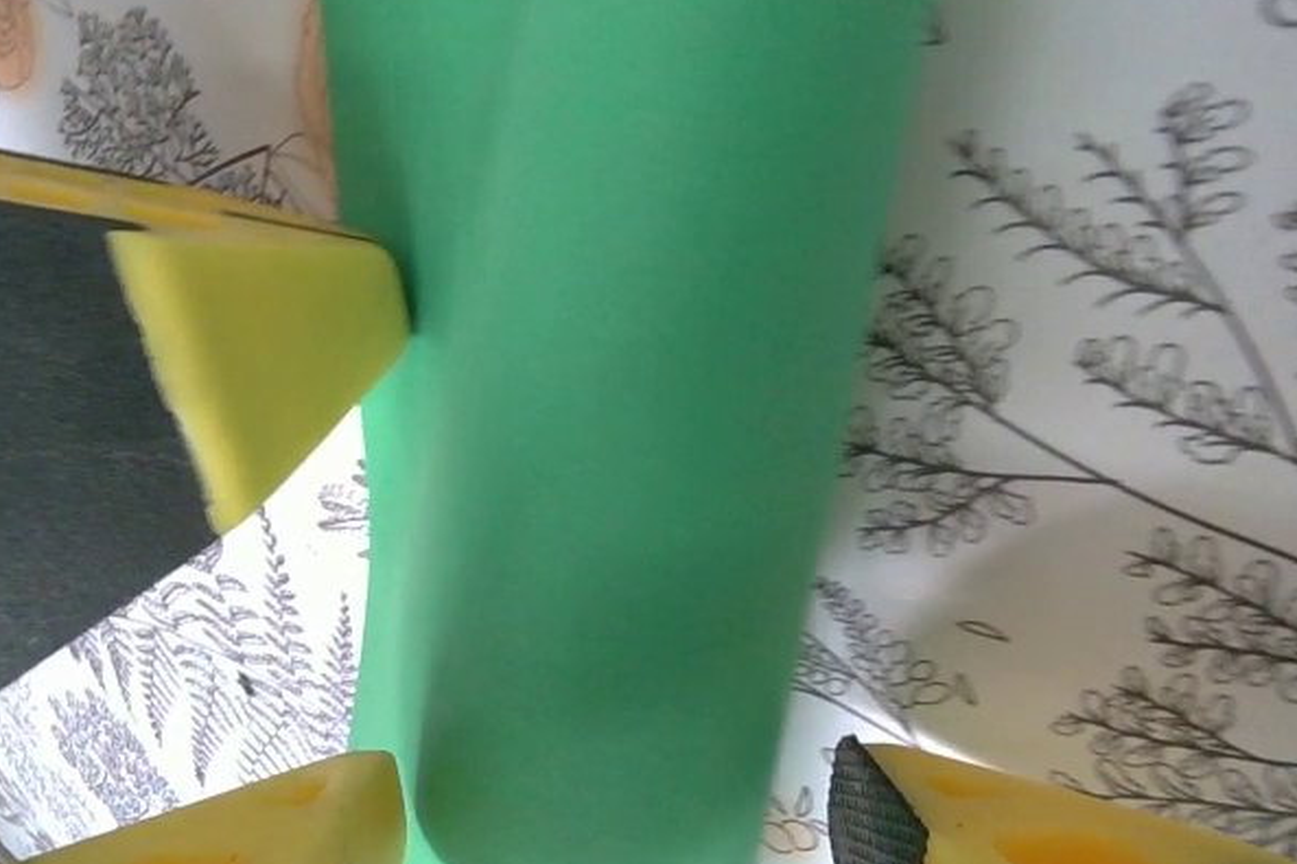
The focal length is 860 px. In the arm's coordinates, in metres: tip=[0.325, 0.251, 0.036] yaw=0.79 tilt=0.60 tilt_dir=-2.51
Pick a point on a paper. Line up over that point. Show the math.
Paper: pixel (606, 372)
Going straight down, the gripper lands at: (635, 771)
Gap right in the picture ~ -0.005 m
Gap up in the picture ~ 0.045 m
Picture right, in the arm's axes = (cos(yaw), sin(yaw)) = (cos(0.79), sin(0.79)) = (0.704, 0.710)
Picture up, in the arm's axes = (-sin(yaw), cos(yaw)) = (-0.710, 0.704)
Move = gap right * picture right + gap up * picture up = -0.005 * (0.704, 0.710) + 0.045 * (-0.710, 0.704) = (-0.035, 0.028) m
Target = tip + move = (0.325, 0.251) + (-0.035, 0.028) = (0.290, 0.279) m
Length of the move = sqrt((-0.035)**2 + 0.028**2) = 0.045 m
Lined up already (within 0.02 m)? 0.045 >= 0.02, so no
